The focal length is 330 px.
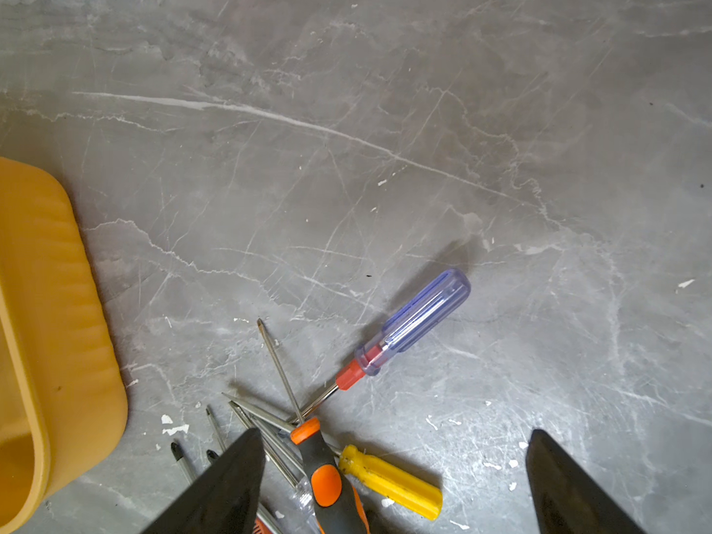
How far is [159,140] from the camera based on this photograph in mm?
262

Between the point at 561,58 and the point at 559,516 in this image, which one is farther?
the point at 561,58

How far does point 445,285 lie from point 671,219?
0.444 ft

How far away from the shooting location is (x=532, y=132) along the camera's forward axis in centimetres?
19.4

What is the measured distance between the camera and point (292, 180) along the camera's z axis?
0.772ft

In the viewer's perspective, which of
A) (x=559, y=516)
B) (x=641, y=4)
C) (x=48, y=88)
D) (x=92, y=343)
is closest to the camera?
(x=559, y=516)

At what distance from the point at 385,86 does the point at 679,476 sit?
0.283 meters

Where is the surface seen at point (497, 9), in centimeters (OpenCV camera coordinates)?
(9.0, -15.2, 19.7)

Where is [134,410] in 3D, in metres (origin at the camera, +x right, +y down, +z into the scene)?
(-0.170, 0.103, 0.272)

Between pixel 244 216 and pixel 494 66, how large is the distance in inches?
7.62

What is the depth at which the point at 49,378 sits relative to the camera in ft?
0.726

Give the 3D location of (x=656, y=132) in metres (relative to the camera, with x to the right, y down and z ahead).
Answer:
(0.176, -0.073, 0.177)

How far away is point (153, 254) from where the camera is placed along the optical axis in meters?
0.264

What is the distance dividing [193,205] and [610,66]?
29.0 cm

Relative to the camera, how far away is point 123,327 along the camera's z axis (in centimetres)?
27.3

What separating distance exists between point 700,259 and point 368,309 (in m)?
0.197

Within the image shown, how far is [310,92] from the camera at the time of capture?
0.756 feet

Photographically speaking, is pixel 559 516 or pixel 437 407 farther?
pixel 437 407

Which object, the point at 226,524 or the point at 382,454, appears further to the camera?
the point at 382,454

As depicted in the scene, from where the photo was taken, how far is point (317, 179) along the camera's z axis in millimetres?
231

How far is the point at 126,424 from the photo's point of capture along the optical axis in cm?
27.4

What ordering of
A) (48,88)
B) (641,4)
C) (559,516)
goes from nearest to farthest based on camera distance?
(559,516)
(641,4)
(48,88)

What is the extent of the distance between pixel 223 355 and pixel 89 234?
0.145m
